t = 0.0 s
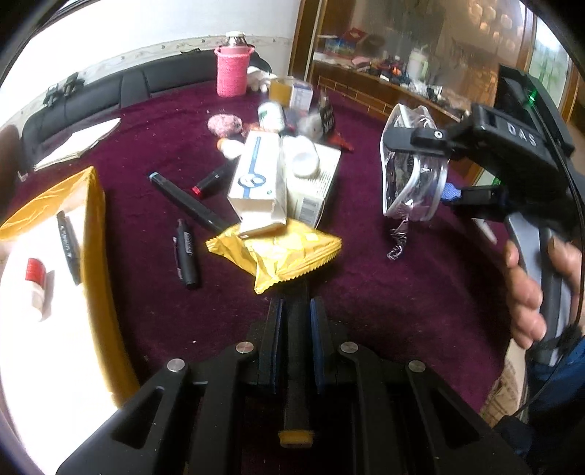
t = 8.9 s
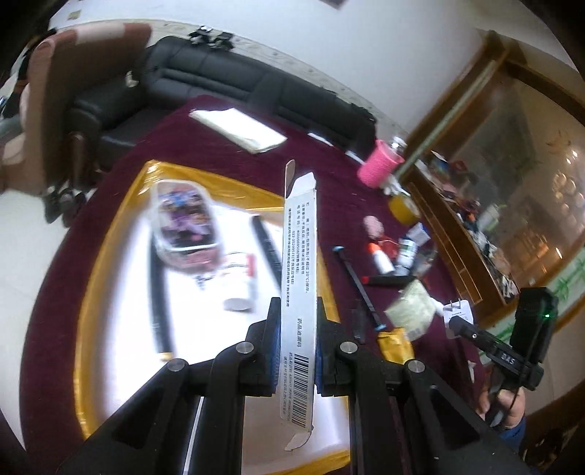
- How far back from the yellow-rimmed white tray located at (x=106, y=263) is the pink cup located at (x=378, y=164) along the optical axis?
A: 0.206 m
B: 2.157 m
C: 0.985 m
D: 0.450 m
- D
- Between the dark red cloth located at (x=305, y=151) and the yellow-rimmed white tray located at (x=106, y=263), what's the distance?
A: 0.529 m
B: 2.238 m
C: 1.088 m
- A
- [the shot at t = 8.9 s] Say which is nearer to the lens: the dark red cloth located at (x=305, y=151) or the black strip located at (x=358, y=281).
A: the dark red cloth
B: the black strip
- B
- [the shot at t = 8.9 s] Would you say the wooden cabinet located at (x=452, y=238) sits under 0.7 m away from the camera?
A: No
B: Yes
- A
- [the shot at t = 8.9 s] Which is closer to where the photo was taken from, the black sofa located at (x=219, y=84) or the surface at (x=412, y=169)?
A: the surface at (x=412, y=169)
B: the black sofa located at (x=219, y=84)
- B
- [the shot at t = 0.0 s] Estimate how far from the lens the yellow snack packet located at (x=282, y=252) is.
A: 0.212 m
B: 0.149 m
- B
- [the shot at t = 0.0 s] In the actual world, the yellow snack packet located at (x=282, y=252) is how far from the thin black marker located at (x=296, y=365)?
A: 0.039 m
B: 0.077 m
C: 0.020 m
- B
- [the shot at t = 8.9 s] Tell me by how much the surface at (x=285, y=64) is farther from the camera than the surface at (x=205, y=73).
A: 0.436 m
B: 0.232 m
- B
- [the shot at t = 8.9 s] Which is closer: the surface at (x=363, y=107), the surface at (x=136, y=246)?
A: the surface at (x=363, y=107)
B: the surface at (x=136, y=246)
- B
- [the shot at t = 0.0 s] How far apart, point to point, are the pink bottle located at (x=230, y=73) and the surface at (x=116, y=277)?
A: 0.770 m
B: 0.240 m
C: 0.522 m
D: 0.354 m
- C
